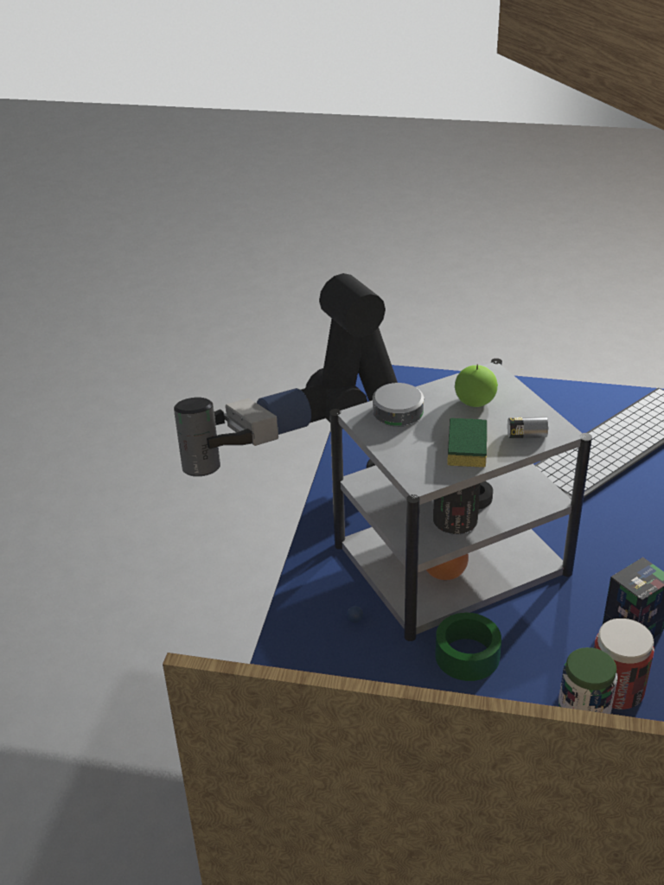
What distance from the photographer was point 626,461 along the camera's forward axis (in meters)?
2.166

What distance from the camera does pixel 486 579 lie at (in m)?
1.911

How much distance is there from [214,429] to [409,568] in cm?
40.5

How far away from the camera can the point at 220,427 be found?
12.458 ft

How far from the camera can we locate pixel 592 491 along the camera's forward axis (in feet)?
6.894

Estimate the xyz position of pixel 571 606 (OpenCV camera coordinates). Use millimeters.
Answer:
(411, 282, 1878)

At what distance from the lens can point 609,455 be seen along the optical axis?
218.6 centimetres

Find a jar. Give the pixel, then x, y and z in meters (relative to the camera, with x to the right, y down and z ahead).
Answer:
[588,681], at (0.371, 0.346, 1.582)

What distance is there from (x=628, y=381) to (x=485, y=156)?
2.104 m

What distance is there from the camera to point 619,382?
3.949 meters

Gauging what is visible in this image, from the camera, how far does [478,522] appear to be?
5.961 feet

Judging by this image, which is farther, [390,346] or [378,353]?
[390,346]

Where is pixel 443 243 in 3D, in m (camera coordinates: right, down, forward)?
(0.498, -0.887, 4.861)

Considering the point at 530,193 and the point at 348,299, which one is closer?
the point at 348,299

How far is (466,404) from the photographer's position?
5.967ft

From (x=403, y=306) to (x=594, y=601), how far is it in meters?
2.679

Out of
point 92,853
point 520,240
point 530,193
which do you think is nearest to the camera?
point 92,853

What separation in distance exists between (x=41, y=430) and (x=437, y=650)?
2.388 m
